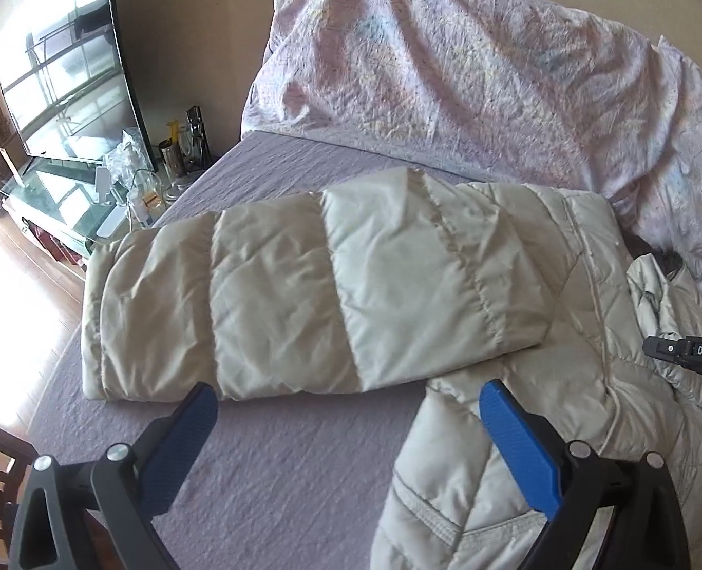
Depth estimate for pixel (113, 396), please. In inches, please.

The camera is 6.6 inches from pixel (113, 396).

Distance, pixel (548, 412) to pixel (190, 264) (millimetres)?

approx 275 millimetres

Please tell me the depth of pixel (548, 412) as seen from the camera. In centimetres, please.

16.1 centimetres or so.

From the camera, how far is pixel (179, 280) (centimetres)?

Depth: 21.0 centimetres.

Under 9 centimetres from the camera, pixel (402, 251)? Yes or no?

no

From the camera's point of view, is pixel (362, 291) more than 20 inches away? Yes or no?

no

